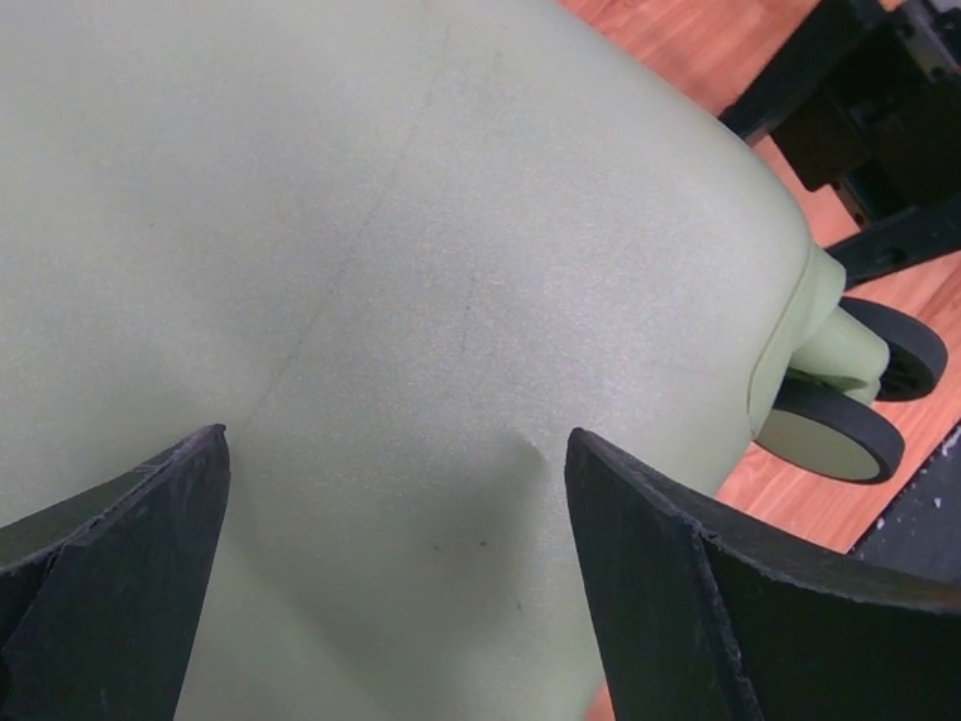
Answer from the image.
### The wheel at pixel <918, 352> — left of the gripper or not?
nope

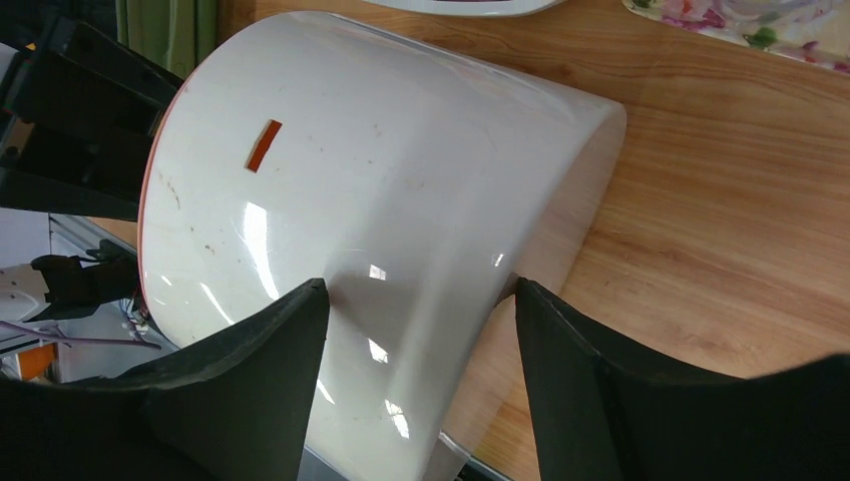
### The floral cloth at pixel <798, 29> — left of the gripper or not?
nope

